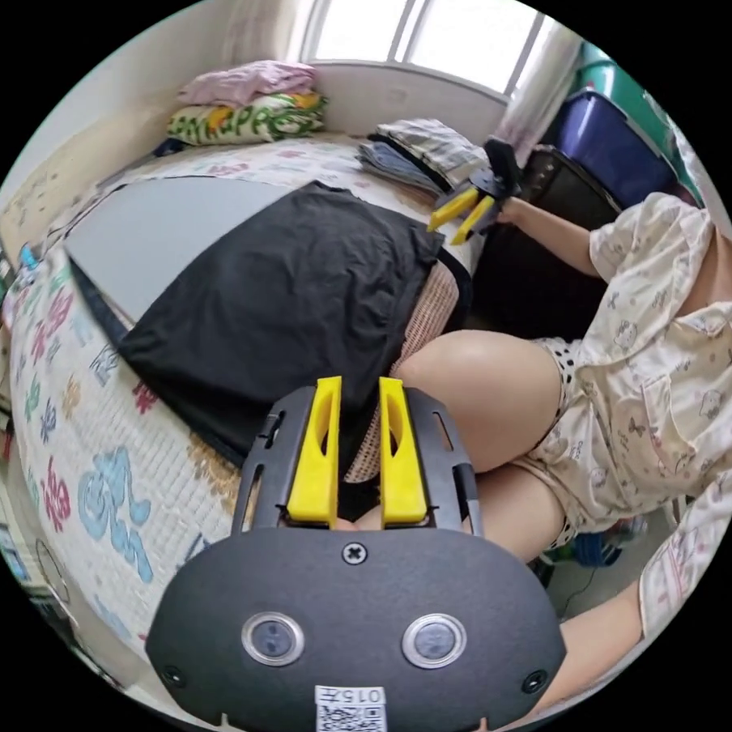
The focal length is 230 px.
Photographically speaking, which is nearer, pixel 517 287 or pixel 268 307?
pixel 268 307

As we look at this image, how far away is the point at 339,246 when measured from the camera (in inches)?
15.72

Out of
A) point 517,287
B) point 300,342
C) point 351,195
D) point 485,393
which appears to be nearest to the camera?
point 485,393

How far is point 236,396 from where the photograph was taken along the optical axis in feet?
0.82

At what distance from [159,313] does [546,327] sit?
1.18 meters

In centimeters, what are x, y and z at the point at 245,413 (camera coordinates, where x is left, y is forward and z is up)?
(14.3, 24.4, -5.5)

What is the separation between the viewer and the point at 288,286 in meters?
0.33

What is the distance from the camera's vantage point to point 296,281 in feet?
1.12

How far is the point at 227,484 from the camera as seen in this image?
0.21 meters

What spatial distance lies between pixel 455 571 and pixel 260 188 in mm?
767

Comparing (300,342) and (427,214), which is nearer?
(300,342)

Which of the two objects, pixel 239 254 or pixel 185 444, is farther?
pixel 239 254

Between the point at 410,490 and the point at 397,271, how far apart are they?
1.290 ft

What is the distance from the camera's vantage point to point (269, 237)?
382 millimetres

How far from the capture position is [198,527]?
17.8 cm

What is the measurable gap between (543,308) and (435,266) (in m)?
0.65

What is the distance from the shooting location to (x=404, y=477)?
0.226 feet

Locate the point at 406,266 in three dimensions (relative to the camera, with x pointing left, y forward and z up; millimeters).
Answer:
(-76, 406, 187)

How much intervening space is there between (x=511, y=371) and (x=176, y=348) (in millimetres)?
435

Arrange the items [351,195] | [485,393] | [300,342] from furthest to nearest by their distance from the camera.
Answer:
[351,195] → [300,342] → [485,393]

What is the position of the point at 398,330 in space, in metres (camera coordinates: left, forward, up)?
(-0.049, 0.339, 0.053)

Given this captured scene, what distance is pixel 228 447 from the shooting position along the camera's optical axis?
0.22 m

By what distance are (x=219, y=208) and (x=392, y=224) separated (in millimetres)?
429
